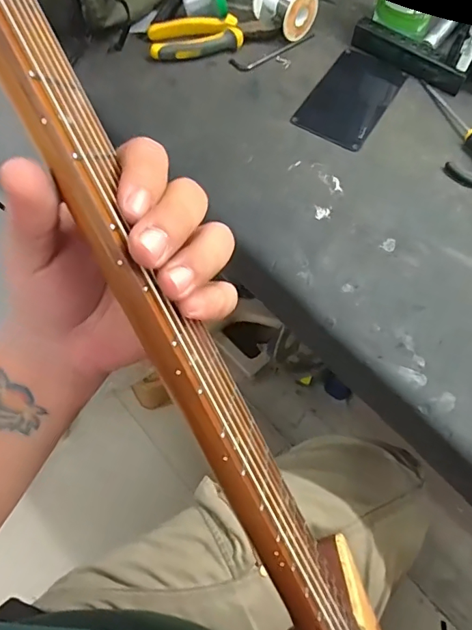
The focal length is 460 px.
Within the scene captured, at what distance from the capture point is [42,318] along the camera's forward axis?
0.247 meters

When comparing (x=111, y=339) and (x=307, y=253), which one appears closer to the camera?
(x=111, y=339)

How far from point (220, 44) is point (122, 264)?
0.441 metres

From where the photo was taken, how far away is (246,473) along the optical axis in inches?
8.82

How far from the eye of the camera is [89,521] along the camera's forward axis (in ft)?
3.832

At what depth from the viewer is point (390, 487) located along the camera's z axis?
45.9 centimetres

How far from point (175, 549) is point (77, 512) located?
2.764 feet

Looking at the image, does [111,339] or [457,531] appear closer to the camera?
[111,339]

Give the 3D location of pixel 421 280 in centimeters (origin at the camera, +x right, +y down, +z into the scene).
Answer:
(16.6, -3.1, 40.3)

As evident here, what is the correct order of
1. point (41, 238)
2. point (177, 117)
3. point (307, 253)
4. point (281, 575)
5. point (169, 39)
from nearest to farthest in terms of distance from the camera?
point (41, 238) < point (281, 575) < point (307, 253) < point (177, 117) < point (169, 39)

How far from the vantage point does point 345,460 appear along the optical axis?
491mm

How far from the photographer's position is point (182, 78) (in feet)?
1.674

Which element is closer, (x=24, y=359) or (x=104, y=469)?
(x=24, y=359)

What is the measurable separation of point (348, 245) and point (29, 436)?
11.86 inches

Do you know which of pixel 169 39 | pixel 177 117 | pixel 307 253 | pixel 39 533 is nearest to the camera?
pixel 307 253

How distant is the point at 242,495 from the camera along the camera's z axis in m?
0.226

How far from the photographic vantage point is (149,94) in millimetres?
490

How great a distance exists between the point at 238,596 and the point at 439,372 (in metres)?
0.258

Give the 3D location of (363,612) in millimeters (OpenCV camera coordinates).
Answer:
(107, 249, 386)

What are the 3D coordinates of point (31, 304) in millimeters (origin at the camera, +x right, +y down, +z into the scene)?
(-105, -6, 239)

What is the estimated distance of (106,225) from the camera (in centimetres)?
18.9

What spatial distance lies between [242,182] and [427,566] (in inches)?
37.26

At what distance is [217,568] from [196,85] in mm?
491
